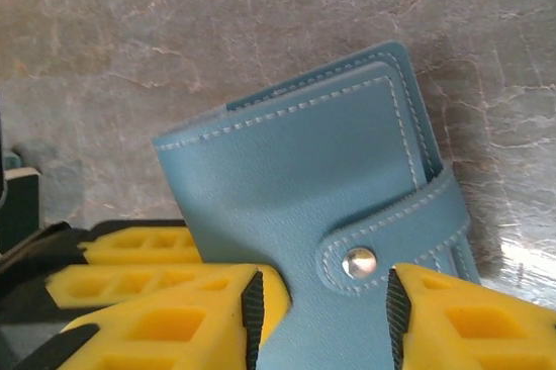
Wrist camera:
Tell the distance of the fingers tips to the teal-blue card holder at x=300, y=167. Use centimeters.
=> approx 3.1 cm
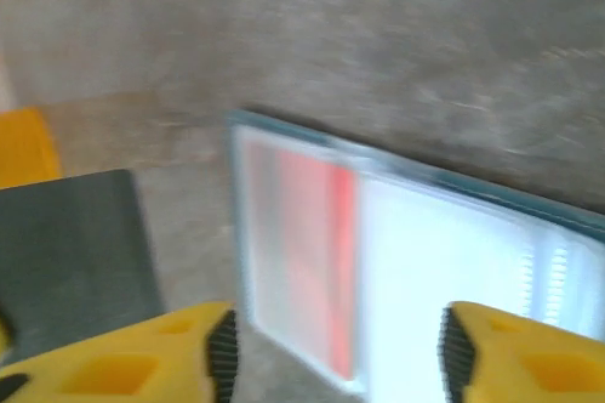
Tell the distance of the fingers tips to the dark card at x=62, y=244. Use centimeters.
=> approx 10.1 cm
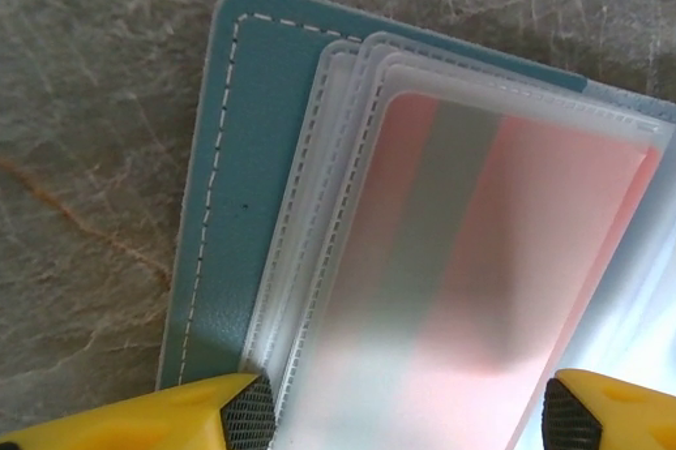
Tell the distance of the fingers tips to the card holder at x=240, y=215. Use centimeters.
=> approx 4.4 cm
